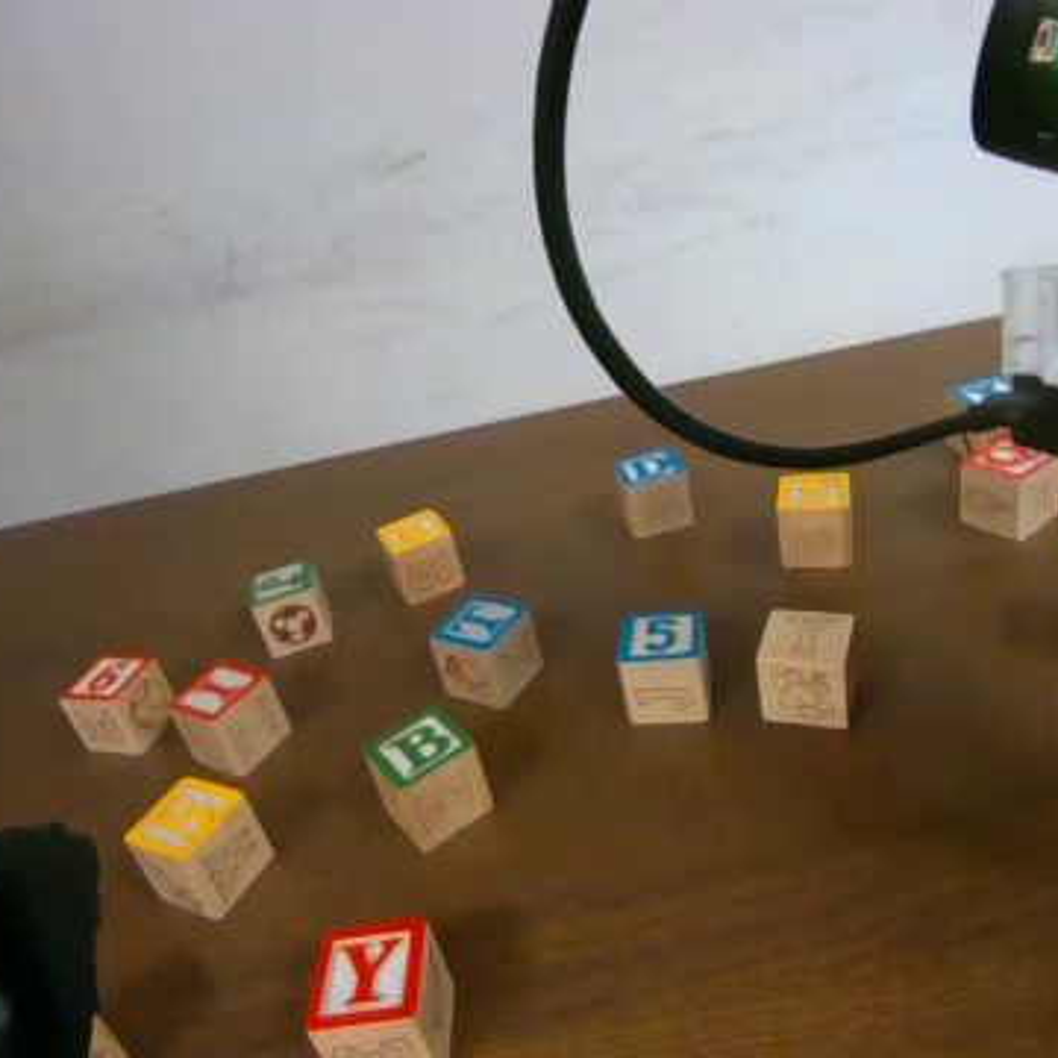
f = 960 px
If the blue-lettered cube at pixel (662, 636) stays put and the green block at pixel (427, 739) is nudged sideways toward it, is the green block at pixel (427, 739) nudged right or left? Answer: Right
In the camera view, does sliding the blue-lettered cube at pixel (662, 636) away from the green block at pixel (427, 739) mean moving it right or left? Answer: Right
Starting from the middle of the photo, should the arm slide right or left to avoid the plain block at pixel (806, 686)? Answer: Left
